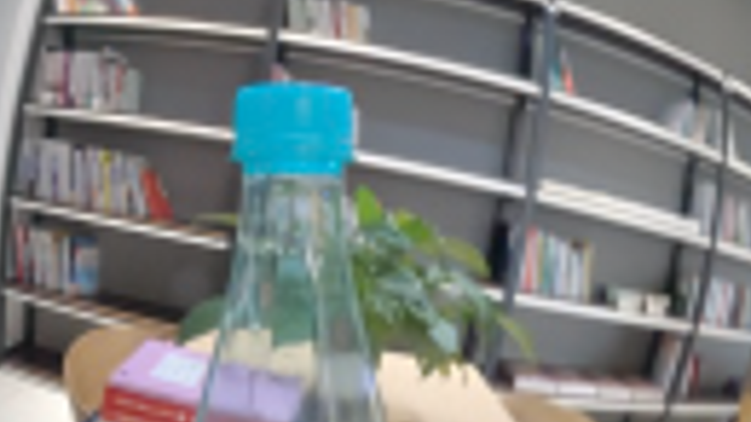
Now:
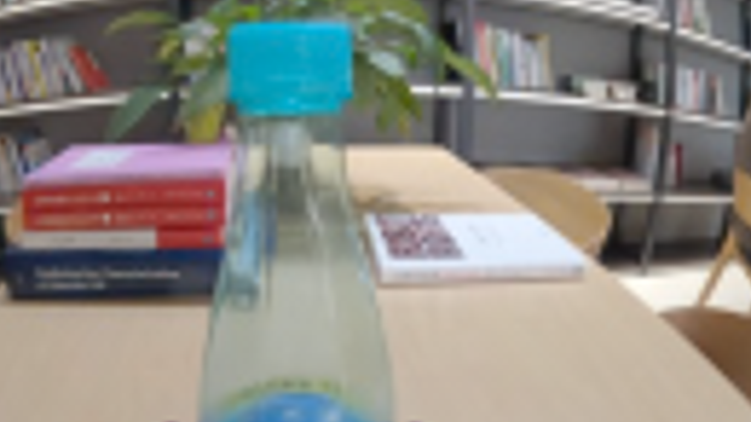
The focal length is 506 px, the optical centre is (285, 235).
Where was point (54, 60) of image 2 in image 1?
[124, 177]
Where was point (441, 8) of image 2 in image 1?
[499, 209]
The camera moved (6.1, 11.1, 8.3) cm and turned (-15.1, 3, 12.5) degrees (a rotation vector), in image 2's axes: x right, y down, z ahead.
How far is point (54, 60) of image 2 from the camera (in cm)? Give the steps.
In image 1: (124, 177)
Lens distortion: too large to triangulate
Depth by eye ≈ 180.4 cm
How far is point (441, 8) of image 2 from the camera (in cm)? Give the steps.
In image 1: (499, 209)
Lens distortion: too large to triangulate
Depth by eye ≈ 191.5 cm
